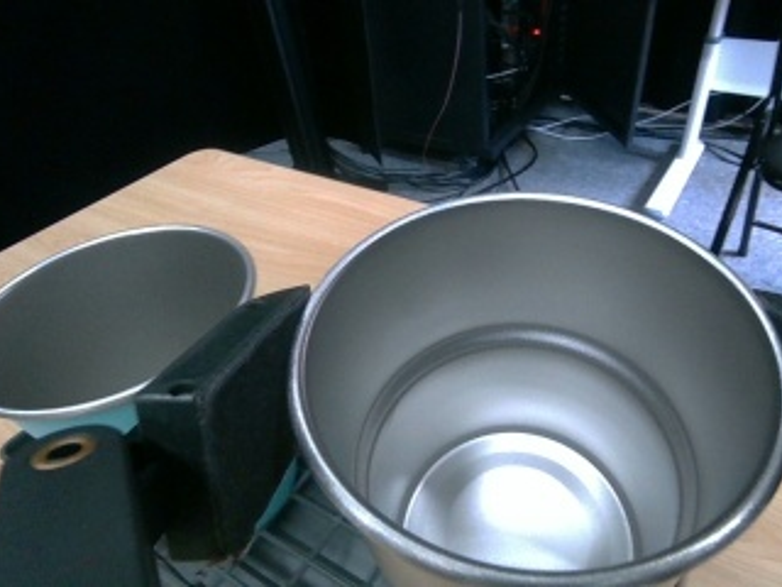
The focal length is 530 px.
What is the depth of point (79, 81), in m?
1.154
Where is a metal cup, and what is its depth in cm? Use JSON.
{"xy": [84, 326], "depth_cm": 19.4}
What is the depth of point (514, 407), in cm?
13.4
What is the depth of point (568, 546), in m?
0.116
